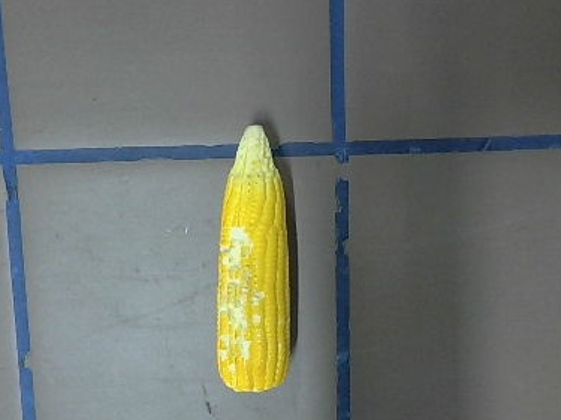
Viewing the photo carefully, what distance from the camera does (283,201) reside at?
0.48 m

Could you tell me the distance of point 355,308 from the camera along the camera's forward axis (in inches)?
20.49

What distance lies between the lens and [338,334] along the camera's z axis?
0.52 meters

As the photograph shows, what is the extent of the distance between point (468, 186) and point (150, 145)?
0.752 ft

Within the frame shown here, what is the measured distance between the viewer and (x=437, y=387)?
53.1cm

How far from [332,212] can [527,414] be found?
21.8cm

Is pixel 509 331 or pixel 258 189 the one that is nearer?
pixel 258 189

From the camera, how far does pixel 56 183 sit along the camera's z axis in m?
0.50

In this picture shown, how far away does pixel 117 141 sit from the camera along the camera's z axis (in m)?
0.50

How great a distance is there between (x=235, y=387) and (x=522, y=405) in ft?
0.74

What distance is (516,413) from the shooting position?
21.05 inches

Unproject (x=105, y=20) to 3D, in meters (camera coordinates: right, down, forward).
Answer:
(-0.120, -0.130, 0.481)

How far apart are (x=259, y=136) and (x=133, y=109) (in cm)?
9.2

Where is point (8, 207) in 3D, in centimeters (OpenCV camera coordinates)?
(-19.8, -0.2, 50.5)

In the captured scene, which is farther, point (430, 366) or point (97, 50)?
point (430, 366)

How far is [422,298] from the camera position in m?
0.52

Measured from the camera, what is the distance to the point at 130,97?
1.611 ft

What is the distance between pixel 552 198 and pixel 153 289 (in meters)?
0.30

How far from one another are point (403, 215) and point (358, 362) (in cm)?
11.7

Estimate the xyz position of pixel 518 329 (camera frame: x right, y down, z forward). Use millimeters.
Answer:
(177, 89, 523)
